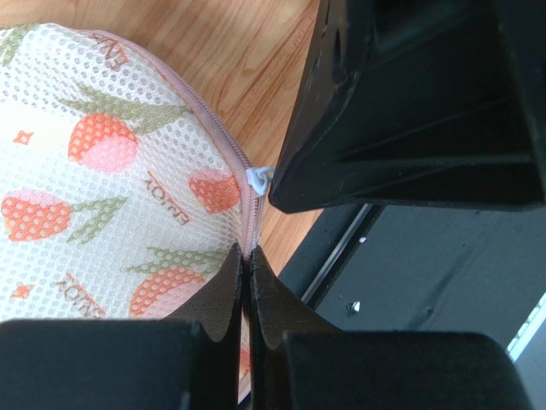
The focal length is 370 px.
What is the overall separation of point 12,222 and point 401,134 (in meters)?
0.148

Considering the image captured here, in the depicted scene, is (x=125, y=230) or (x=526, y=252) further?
(x=526, y=252)

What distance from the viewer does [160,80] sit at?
13.6cm

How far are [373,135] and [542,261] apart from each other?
199 millimetres

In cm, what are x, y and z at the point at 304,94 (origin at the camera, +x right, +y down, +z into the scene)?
(0.8, -2.8, 9.6)

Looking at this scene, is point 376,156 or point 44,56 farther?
point 44,56

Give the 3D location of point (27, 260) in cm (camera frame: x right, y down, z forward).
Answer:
(-9.9, 2.2, 14.2)

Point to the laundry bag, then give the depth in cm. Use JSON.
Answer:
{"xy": [50, 196], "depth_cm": 14.5}

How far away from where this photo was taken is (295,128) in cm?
10.2

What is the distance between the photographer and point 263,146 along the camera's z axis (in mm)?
191

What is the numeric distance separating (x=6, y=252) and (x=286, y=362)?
0.501ft

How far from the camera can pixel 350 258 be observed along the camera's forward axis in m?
0.207

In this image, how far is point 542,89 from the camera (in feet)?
0.191

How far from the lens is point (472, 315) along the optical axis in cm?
22.4

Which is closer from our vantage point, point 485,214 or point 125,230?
point 125,230

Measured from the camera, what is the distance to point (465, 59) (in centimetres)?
7.1

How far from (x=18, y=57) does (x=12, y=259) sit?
0.080 metres

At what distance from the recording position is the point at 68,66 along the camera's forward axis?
0.135m
